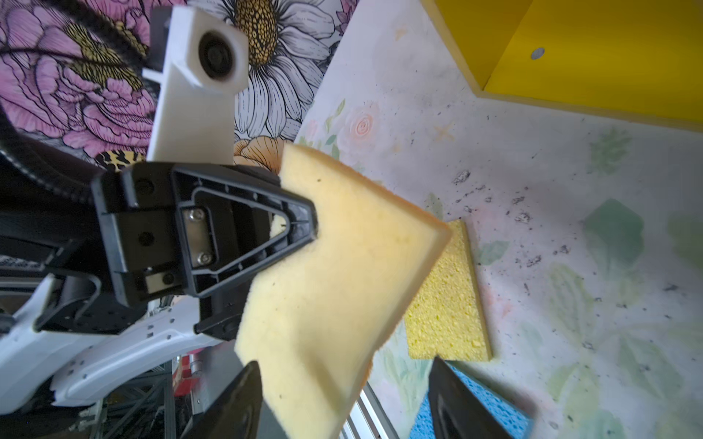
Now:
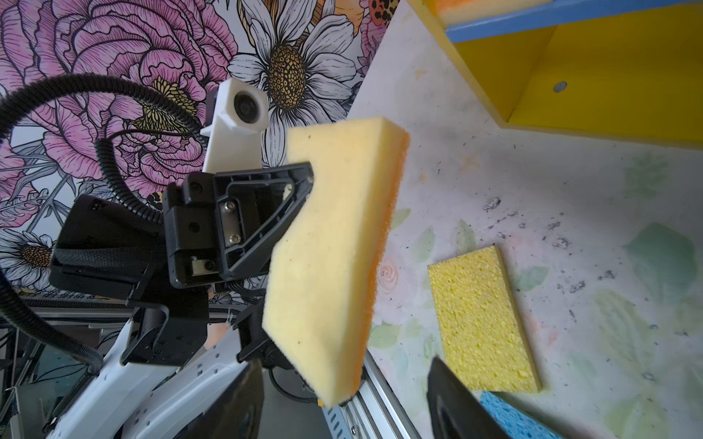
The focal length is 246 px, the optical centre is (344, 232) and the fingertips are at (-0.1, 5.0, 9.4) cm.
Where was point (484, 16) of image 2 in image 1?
out of view
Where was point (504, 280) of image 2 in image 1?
[467, 254]
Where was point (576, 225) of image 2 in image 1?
[539, 201]
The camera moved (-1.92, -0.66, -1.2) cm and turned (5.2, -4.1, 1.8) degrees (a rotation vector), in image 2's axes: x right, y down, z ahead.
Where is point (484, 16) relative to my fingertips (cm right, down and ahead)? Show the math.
Same point in image 1: out of view, so can't triangulate
Depth by eye ≈ 15.4 cm
Right of the camera ≈ 8.8 cm
Down from the camera ≈ -12.7 cm
From the fingertips = (right, down, depth) − fingertips = (8.8, -12.7, 15.4) − (-0.1, 5.0, 9.4) = (8.9, -17.7, 6.0) cm
Would closing now pinch that exact spot? no
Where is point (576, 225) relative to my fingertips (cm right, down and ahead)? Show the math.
Same point in image 1: (539, 201)
Lens distortion: small, but non-square pixels can throw off triangulation
Depth by eye ≈ 21.3 cm
Right of the camera = (x − centre x) × depth ÷ focal length = (576 − 344) × 21.3 ÷ 246 = 20.1 cm
Down from the camera = (y − centre y) × depth ÷ focal length = (225 − 232) × 21.3 ÷ 246 = -0.6 cm
From the fingertips = (right, down, depth) − fingertips = (20.1, -0.6, 21.3) − (-0.1, 5.0, 9.4) = (20.2, -5.6, 11.9) cm
Would closing now pinch that exact spot? no
